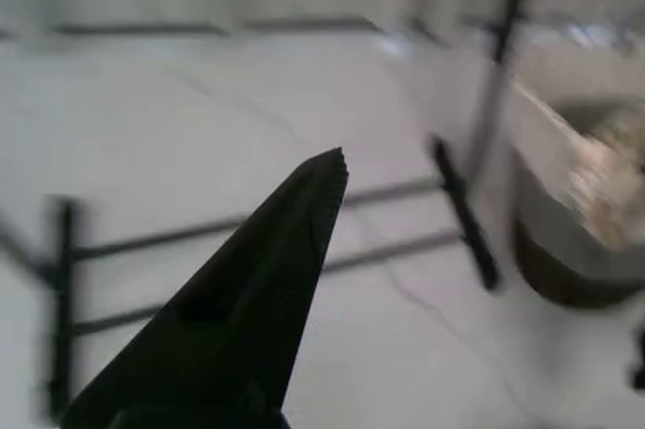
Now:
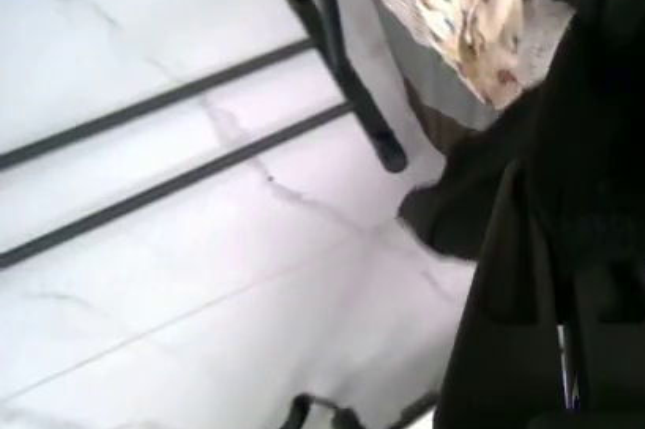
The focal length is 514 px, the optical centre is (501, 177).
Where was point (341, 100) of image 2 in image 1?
[457, 231]
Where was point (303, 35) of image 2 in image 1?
[434, 175]
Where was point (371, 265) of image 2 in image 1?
[463, 365]
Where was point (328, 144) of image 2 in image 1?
[442, 264]
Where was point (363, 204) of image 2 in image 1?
[463, 313]
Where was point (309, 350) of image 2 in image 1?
[405, 426]
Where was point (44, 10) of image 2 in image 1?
[262, 132]
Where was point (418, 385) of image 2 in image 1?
out of view
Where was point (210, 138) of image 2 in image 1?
[357, 241]
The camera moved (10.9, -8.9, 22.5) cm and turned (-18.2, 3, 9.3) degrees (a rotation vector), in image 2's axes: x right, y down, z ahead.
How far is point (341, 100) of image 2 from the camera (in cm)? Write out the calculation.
Same point in image 1: (457, 231)
Lens distortion: small
With the camera's turn undone = (457, 231) rotated by (18.2, -3, -9.3) degrees = (425, 75)
Shift in x = 425 - 341 = 84 px
Pixels from centre = 425 - 501 = -76 px
Depth = (focal length * move right - pixels from centre * move ahead) / shift = (514 * 10.9 - (-76) * 22.5) / 84 = (5602.6 - (-1710)) / 84 = 7312.6 / 84 = 87.1 cm
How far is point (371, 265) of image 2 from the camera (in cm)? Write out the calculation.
Same point in image 1: (463, 365)
Lens distortion: small
With the camera's turn undone = (463, 365) rotated by (18.2, -3, -9.3) degrees = (455, 200)
Shift in x = 455 - 371 = 84 px
Pixels from centre = 455 - 501 = -46 px
Depth = (focal length * move right - pixels from centre * move ahead) / shift = (514 * 10.9 - (-46) * 22.5) / 84 = (5602.6 - (-1035)) / 84 = 6637.6 / 84 = 79.0 cm
